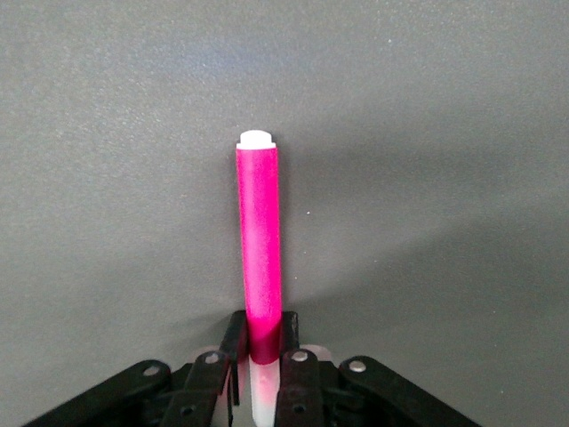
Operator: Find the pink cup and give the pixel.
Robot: I don't see any pink cup in this image.
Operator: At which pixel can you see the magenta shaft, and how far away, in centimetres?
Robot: (259, 240), 13.2 cm
